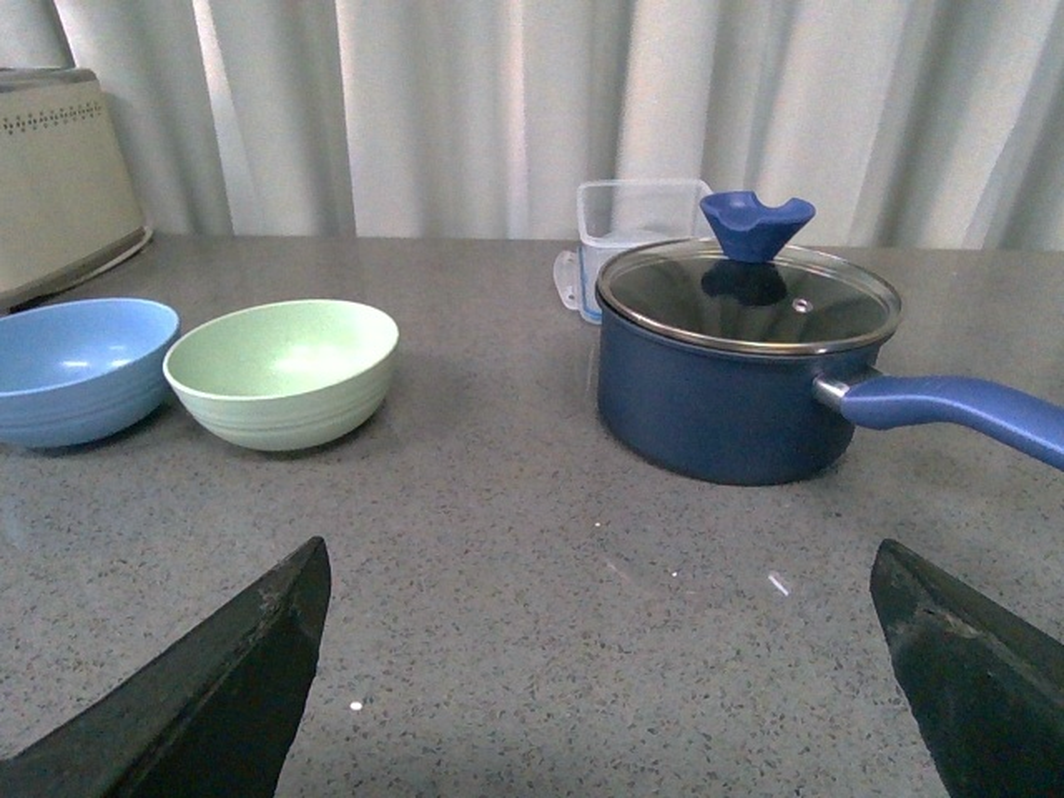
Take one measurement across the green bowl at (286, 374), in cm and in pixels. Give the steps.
True size ≈ 11.7 cm
Edge pixels: (175, 392), (394, 361)
Apparent size = sqrt((394 - 175)^2 + (392 - 361)^2) = 221 px
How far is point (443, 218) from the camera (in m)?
0.80
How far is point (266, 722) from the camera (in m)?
0.08
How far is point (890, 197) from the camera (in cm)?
75.8
